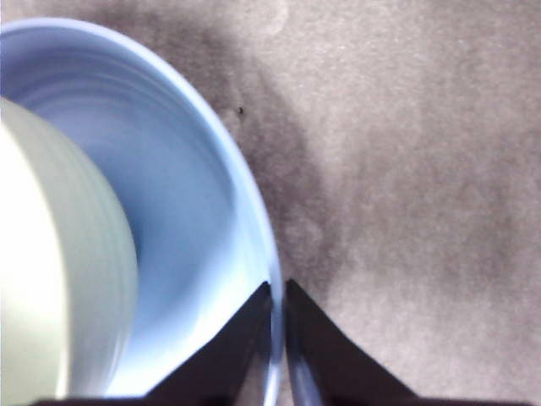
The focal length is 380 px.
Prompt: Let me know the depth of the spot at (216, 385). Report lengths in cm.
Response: 7cm

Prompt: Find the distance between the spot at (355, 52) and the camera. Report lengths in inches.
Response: 5in

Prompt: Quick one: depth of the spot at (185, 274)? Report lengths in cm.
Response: 15cm

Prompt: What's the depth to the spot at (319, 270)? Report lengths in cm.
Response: 13cm

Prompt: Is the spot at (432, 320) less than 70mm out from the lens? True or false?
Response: false

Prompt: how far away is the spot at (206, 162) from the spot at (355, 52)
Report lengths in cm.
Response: 6cm

